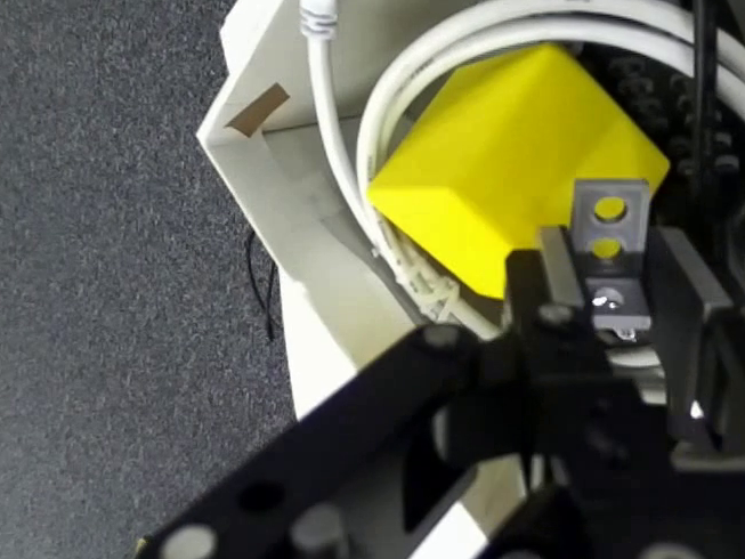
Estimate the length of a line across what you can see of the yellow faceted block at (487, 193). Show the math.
Physical size ≈ 6.2 cm
Opposite edges: (426, 251), (600, 88)
Apparent size = √((600 − 426)² + (251 − 88)²) = 238 px
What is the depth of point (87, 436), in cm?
212.1
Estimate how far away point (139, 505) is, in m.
2.046
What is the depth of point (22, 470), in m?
2.396
